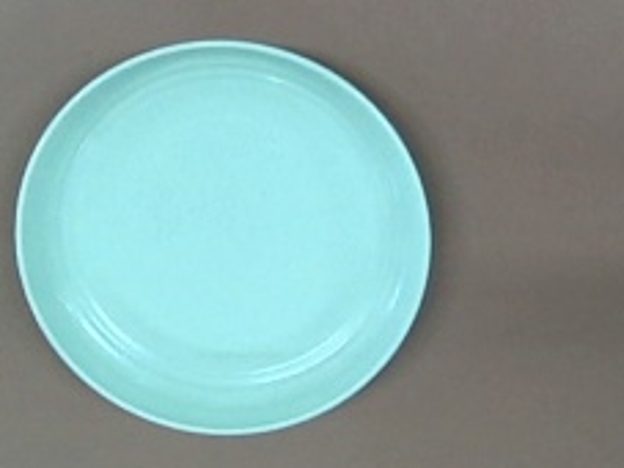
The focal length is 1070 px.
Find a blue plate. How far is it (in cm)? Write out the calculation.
Location: (218, 210)
Edges: (17, 238), (430, 238)
Apparent size = 430 - 17 = 413 px
True size ~ 19.9 cm
Distance from the camera = focal length * true size / apparent size = 1070 * 19.9 / 413 = 51.6 cm
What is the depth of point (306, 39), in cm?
51.0
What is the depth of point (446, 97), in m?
0.515
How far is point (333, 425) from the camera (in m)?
0.558
